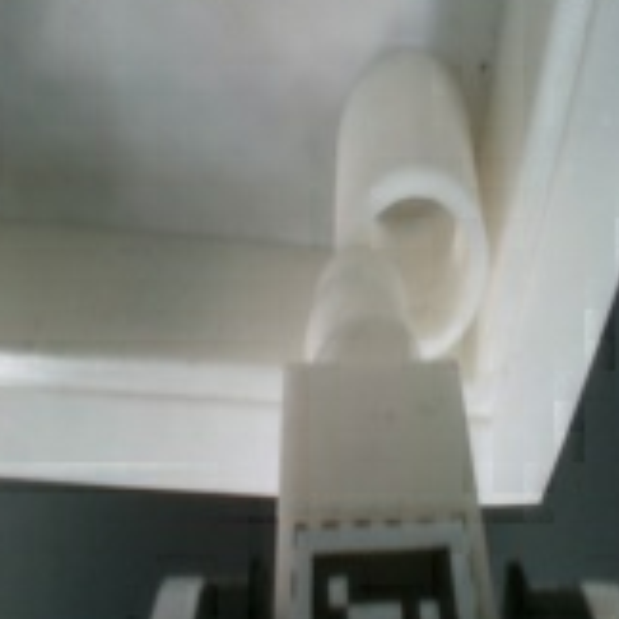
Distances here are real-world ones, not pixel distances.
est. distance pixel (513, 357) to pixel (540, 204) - 3 centimeters.
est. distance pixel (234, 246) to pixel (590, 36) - 9 centimeters.
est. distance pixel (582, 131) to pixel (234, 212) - 9 centimeters.
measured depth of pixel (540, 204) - 13 centimeters.
